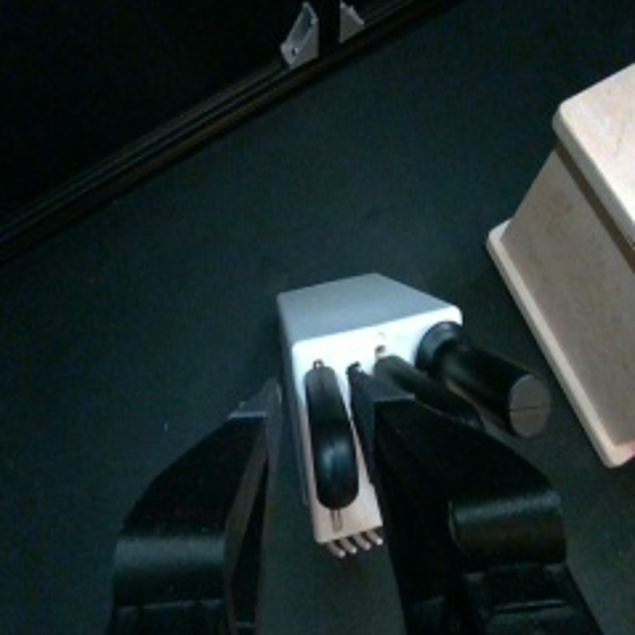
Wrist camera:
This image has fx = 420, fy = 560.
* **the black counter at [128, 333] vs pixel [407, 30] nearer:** The black counter at [128, 333]
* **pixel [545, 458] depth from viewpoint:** 28.0 centimetres
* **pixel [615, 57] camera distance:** 37.8 centimetres
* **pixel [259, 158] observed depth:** 35.1 centimetres
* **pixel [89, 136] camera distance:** 30.9 centimetres
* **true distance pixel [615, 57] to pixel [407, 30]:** 18.4 centimetres
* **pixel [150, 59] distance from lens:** 29.7 centimetres
